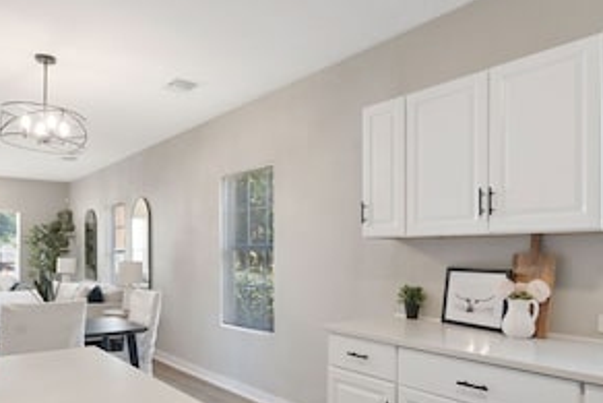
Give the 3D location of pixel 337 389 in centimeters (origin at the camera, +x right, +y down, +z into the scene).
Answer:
(20, 102, 248)

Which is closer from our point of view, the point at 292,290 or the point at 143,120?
the point at 292,290

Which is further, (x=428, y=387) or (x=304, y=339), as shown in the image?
(x=304, y=339)

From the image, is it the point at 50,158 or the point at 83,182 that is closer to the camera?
the point at 50,158

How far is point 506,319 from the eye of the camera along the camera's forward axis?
224 cm

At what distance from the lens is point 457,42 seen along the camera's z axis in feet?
9.46

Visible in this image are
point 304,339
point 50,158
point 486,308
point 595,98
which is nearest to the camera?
point 595,98

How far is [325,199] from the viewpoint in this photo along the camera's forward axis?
3611mm

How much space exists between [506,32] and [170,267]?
14.4 ft

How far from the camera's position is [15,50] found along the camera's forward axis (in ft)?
11.3

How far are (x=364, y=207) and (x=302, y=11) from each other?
119 centimetres

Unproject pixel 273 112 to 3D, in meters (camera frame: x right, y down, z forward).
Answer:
(-0.23, -0.72, 4.23)

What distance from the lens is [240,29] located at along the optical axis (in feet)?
10.4

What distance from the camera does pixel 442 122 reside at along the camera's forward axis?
250 centimetres

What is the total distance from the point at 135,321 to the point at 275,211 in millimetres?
1686

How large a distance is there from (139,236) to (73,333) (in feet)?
11.1

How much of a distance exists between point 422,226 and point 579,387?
3.73 ft

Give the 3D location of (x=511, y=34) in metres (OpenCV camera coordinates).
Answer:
(1.09, -0.85, 2.63)

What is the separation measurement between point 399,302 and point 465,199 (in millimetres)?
875

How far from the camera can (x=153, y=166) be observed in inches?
246

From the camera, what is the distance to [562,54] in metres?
2.08

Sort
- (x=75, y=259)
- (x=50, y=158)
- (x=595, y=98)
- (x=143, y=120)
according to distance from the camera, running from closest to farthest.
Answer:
(x=595, y=98), (x=143, y=120), (x=50, y=158), (x=75, y=259)

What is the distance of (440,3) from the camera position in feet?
9.37
